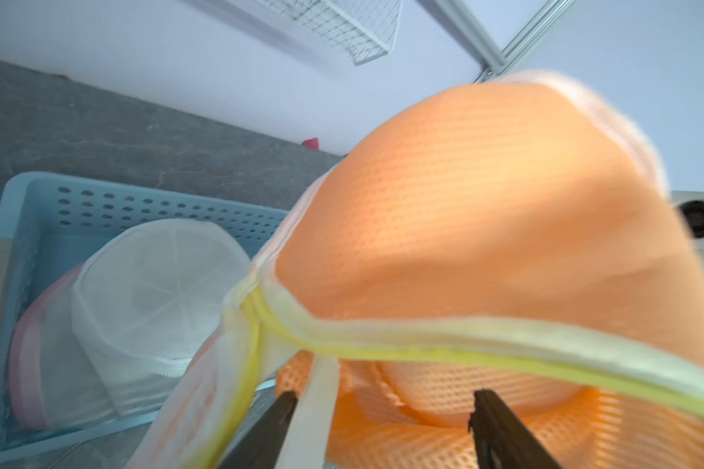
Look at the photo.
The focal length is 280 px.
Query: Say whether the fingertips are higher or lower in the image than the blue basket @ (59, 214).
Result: lower
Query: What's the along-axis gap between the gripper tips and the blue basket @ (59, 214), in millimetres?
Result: ~196 millimetres
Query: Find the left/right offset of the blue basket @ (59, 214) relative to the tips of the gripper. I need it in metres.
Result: 0.316 metres left
